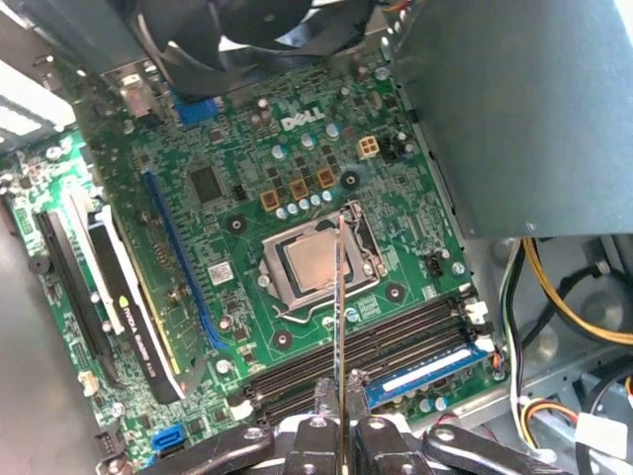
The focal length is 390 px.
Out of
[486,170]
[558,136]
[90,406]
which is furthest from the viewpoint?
[90,406]

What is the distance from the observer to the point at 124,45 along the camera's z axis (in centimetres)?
18.0

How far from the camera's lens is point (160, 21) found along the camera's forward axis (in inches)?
5.29

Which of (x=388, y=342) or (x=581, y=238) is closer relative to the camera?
(x=388, y=342)

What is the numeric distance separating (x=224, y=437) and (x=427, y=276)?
0.590ft

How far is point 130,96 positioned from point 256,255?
112mm

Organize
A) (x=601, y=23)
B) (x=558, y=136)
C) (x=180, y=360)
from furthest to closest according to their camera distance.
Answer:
1. (x=180, y=360)
2. (x=558, y=136)
3. (x=601, y=23)

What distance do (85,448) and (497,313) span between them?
0.261m

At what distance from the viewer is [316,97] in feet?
0.800

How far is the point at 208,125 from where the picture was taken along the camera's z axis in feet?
0.783

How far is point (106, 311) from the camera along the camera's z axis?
223 millimetres

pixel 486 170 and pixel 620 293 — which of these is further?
pixel 620 293

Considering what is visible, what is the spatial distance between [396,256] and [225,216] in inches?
4.27

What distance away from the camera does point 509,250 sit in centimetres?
26.0

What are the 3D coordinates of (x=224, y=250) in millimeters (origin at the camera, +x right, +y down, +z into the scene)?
(-55, 5, 238)

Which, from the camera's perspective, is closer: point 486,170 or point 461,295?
point 486,170

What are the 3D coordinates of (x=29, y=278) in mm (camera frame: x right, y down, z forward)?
(-168, 21, 227)

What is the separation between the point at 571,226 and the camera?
0.158 meters

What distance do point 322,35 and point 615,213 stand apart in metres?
0.142

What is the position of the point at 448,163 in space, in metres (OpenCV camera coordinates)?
(0.082, -0.049, 0.241)

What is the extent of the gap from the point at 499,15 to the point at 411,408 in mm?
211

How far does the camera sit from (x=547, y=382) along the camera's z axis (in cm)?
25.8

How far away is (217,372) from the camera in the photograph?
0.236 meters
